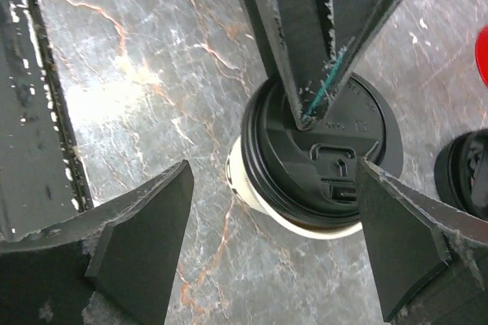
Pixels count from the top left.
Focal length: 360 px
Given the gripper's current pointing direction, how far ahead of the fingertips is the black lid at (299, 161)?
0.5 in.
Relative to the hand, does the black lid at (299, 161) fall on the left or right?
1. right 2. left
1
